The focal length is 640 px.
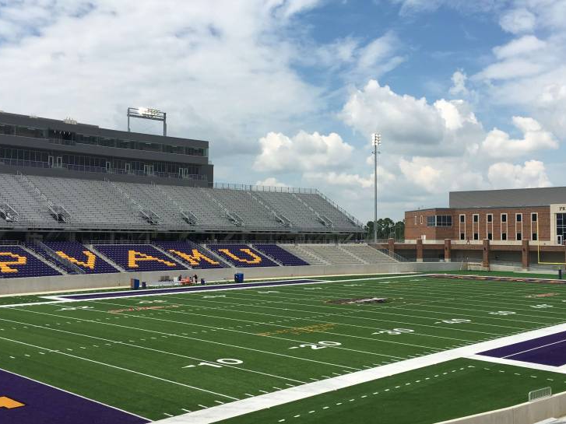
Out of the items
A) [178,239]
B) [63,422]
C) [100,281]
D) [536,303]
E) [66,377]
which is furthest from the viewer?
[178,239]

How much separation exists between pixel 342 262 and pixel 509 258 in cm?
2101

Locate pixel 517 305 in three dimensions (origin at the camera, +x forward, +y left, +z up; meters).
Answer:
(38.86, -14.52, -5.79)

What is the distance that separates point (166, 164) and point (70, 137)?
12.6 m

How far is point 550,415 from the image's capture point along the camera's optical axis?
14099 mm

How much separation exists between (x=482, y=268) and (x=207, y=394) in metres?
63.4

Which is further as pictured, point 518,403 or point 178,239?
point 178,239

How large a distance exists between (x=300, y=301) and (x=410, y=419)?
25.8 m

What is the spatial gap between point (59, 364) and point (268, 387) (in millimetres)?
7704

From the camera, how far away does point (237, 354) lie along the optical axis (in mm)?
23234

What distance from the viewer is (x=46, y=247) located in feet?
182

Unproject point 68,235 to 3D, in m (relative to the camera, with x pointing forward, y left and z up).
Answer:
(61.15, 20.06, -2.20)

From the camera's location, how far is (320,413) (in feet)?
51.5

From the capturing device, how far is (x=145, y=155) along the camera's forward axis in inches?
3072

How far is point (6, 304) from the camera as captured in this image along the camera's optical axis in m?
39.1

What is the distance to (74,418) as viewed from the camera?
51.0 feet

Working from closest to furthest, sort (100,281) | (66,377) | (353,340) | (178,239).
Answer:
1. (66,377)
2. (353,340)
3. (100,281)
4. (178,239)

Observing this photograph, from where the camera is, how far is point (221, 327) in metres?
29.7

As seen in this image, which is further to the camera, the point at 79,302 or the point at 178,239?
the point at 178,239

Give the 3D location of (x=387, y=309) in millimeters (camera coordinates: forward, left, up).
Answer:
(36446, -5998, -5597)

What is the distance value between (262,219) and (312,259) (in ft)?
33.9

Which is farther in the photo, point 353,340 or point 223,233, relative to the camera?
point 223,233

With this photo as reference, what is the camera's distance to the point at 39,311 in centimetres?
3571
